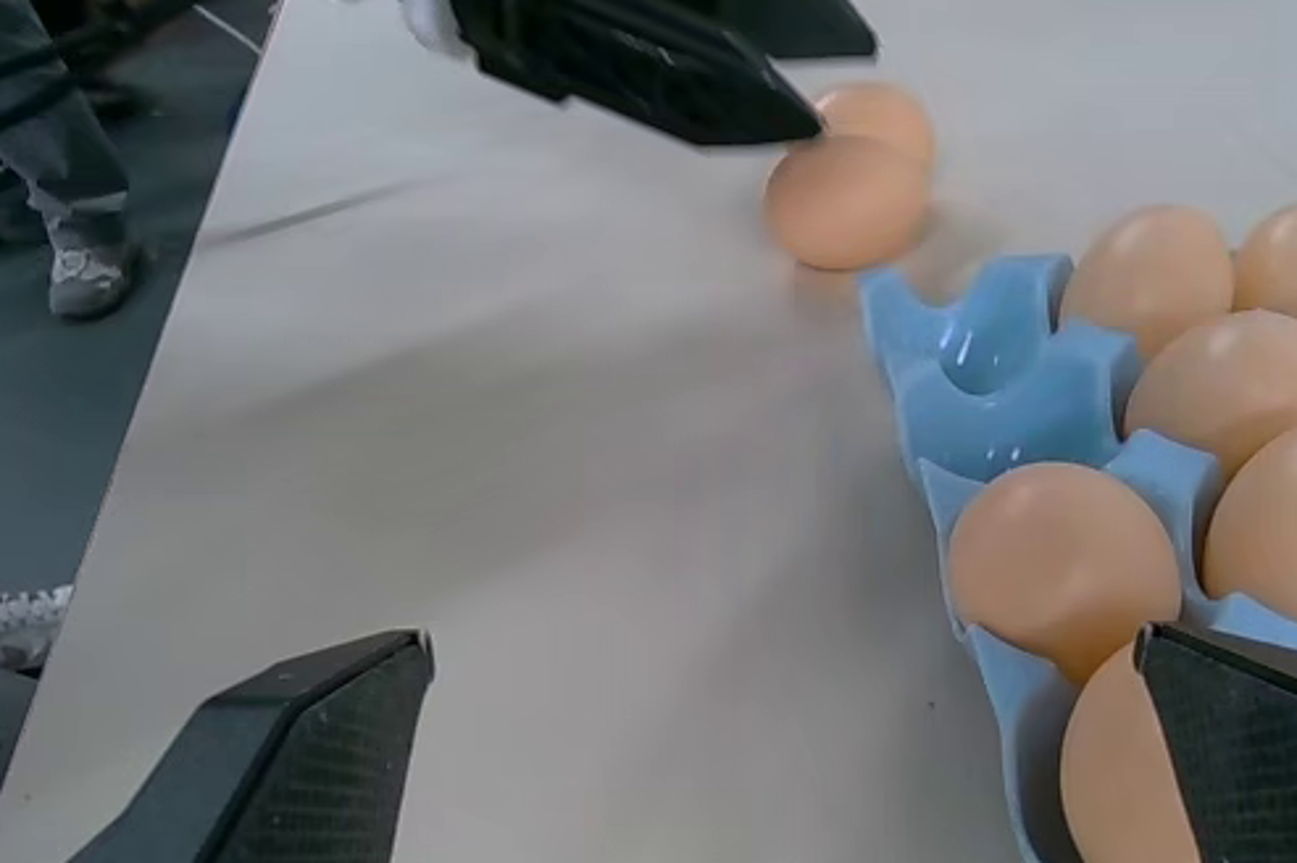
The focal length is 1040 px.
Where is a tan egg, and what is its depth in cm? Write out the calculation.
Location: (1058, 564)
Opposite edges: (1023, 649), (1114, 480)
Span in the image = √((1114 − 1023)² + (649 − 480)²) = 192 px
Actual span ≈ 3.7 cm
Distance = focal length × actual span ÷ span in the image = 1040 × 3.7 ÷ 192 = 20.0 cm
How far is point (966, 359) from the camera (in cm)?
28.1
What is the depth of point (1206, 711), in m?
0.092
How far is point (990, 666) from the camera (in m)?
0.185
